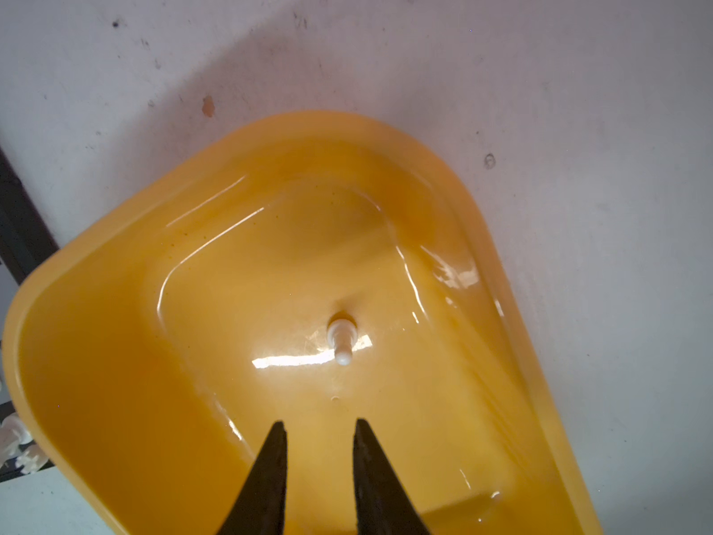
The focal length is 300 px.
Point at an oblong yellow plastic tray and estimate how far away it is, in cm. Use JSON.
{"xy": [164, 342], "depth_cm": 16.1}
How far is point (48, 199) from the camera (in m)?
0.15
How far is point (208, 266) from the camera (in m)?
0.15
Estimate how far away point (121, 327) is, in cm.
14.1
